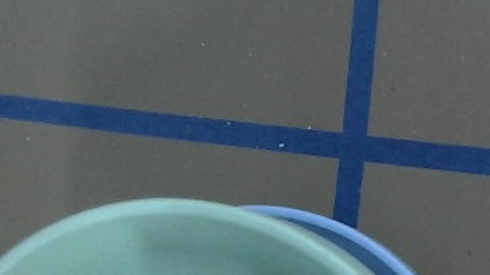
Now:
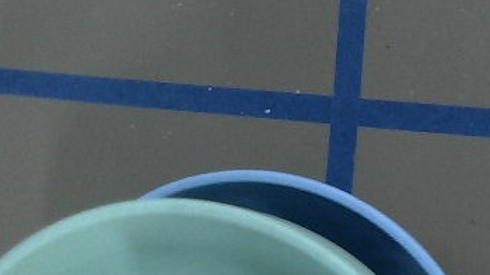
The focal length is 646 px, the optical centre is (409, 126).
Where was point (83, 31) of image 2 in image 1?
[112, 66]
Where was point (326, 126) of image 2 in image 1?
[335, 161]
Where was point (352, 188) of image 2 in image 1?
[357, 221]
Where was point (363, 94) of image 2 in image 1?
[370, 132]
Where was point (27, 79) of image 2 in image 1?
[59, 109]
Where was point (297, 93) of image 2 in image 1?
[309, 129]
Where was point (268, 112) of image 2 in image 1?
[281, 146]
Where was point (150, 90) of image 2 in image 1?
[173, 123]
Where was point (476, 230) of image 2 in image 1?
[472, 261]
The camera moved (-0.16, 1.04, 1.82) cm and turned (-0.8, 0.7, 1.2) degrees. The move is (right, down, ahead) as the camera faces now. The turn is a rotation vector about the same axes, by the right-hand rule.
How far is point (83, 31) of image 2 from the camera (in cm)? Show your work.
Same point in image 1: (112, 66)
Lens distortion: small
Corrected for the turn = (112, 66) rotated by (0.8, -0.7, -1.2) degrees = (101, 63)
Disparity in y = 63 − 31 = 32 px
Pixels from centre = 63 − 126 = -63 px
Depth = (focal length × move down − pixels from centre × move ahead) ÷ disparity = (646 × 1.04 − (-63) × 1.82) ÷ 32 = (671.84 − (-114.66)) ÷ 32 = 786.5 ÷ 32 = 24.6 cm
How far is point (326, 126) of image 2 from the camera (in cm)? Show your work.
Same point in image 1: (335, 161)
Lens distortion: small
Corrected for the turn = (335, 161) rotated by (0.8, -0.7, -1.2) degrees = (328, 154)
Disparity in y = 154 − 126 = 28 px
Pixels from centre = 154 − 126 = 28 px
Depth = (focal length × move down − pixels from centre × move ahead) ÷ disparity = (646 × 1.04 − 28 × 1.82) ÷ 28 = (671.84 − 50.96) ÷ 28 = 620.88 ÷ 28 = 22.2 cm
